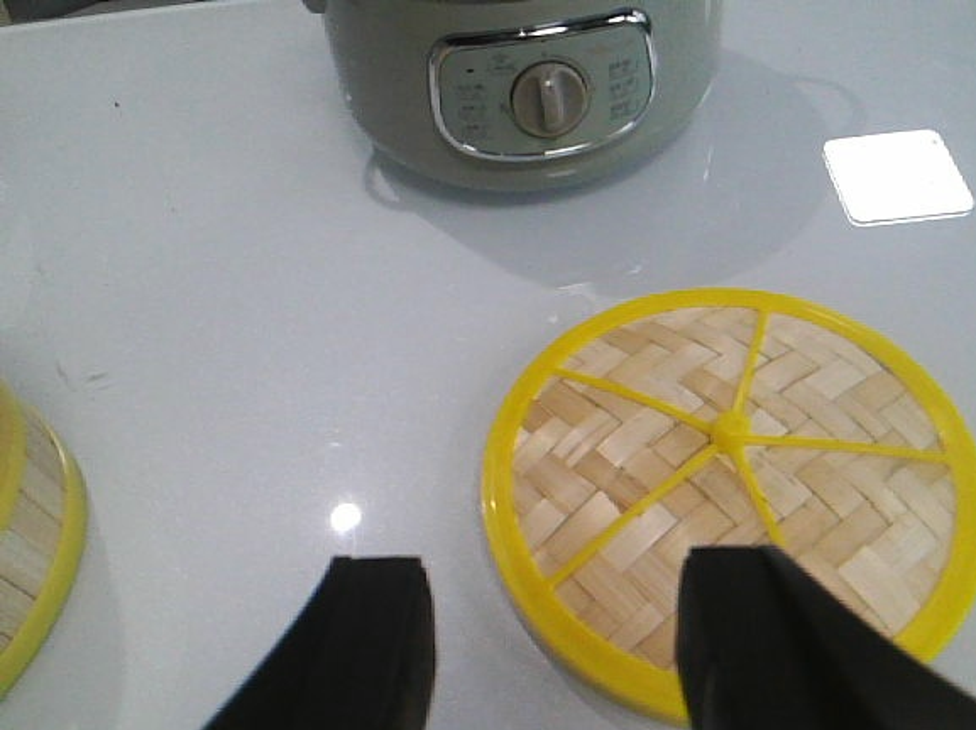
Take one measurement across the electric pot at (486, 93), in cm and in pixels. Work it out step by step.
Physical span: about 21.5 cm
Edges: (345, 95), (702, 95)
Span in the image = 702 - 345 = 357 px
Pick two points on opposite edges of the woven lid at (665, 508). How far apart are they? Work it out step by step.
Physical span: about 21.9 cm
Edges: (492, 553), (966, 432)
Span in the image = sqrt((966 - 492)^2 + (553 - 432)^2) = 489 px
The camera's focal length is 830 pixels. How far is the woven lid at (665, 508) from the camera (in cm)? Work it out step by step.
Depth = focal length * physical span / span in the image = 830 * 21.9 / 489 = 37.2 cm
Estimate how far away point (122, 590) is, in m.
0.39
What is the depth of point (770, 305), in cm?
42.9
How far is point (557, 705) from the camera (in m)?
0.34
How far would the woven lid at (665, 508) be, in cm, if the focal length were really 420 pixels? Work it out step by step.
Depth = focal length * physical span / span in the image = 420 * 21.9 / 489 = 18.8 cm
